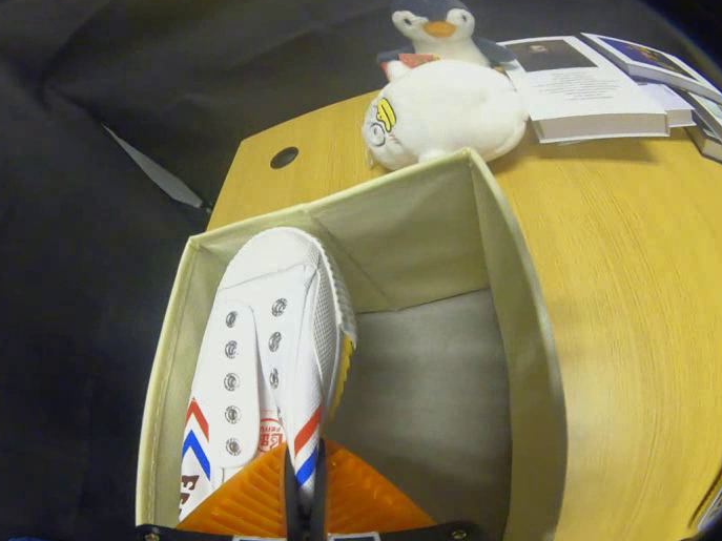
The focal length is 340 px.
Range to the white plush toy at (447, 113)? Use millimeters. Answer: It's 316 millimeters away.
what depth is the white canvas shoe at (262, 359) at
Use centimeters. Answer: Close to 14 centimeters.
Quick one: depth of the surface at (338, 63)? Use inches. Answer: Somewhere near 24 inches.
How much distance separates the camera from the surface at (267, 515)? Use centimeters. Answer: Looks like 7 centimeters.
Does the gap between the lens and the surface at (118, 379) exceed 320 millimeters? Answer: yep
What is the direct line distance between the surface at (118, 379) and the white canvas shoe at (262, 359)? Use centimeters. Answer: Around 75 centimeters, point to point.
